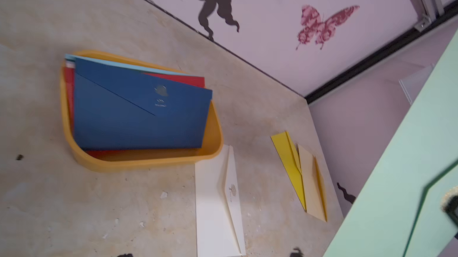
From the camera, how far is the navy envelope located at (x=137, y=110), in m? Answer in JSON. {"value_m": 0.285}
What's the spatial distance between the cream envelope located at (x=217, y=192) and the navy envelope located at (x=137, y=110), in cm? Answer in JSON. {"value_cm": 21.3}
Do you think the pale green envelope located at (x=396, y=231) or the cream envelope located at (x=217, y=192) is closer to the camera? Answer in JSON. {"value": "pale green envelope"}
